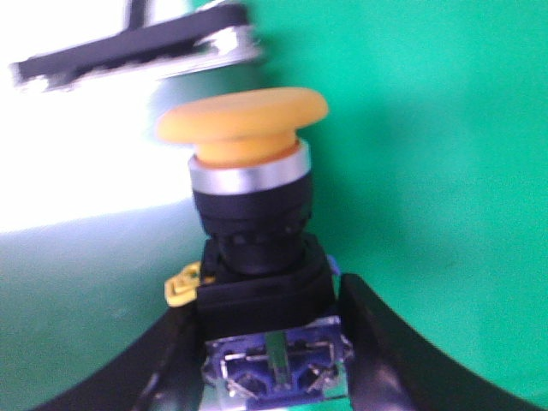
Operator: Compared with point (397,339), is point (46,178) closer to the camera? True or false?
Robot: False
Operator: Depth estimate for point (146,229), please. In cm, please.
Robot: Around 18 cm
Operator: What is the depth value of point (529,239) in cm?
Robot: Around 26 cm
